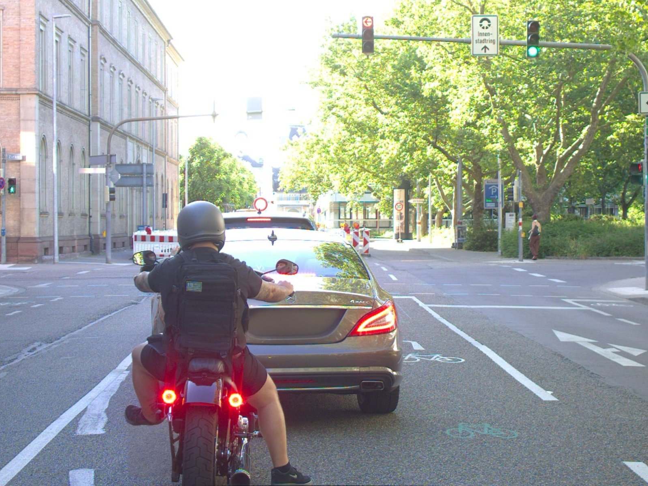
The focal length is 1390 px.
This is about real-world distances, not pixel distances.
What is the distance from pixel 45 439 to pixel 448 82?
52315 millimetres

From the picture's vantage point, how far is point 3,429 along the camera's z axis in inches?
403

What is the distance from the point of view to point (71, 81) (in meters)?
53.7

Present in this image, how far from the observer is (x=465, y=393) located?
40.4 feet

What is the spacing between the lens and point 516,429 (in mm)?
10262

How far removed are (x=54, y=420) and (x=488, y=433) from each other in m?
3.35

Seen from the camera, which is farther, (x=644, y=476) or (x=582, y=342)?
(x=582, y=342)

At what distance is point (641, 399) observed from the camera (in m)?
12.0

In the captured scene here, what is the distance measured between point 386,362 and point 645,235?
44454 mm

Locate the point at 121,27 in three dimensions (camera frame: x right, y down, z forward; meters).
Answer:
(-9.44, -9.97, 64.44)

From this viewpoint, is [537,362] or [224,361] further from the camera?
[537,362]

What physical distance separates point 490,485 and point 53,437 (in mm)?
3362

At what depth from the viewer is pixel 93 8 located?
5837cm

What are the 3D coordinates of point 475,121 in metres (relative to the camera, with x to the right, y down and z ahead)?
(6.45, -5.14, 59.26)

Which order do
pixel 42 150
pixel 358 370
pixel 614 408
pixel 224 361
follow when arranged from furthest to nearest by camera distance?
pixel 42 150
pixel 614 408
pixel 358 370
pixel 224 361

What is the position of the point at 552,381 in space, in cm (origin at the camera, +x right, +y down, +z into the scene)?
(219, 131, 1331)

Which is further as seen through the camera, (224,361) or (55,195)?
(55,195)

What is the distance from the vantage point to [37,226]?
48.2m

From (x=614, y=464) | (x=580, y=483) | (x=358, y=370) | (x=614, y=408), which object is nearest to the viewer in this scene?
(x=580, y=483)

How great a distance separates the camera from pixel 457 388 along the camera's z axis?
1271 cm

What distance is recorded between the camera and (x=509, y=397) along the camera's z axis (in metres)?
11.9

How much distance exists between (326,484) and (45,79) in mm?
41827

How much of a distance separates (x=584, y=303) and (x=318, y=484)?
1947cm
